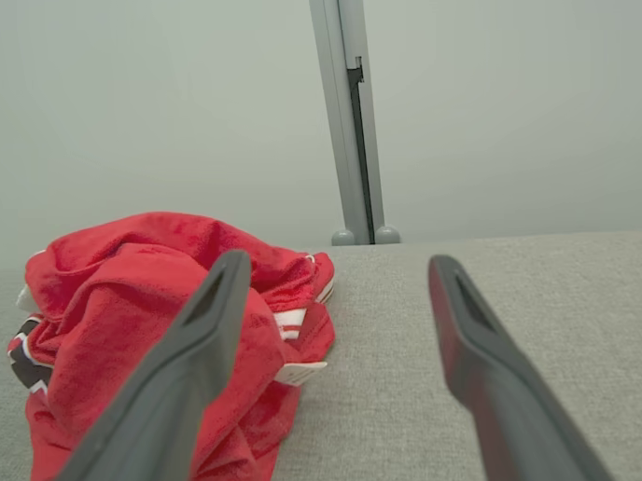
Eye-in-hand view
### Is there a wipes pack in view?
no

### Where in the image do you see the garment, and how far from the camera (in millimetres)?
(123, 293), 184 mm

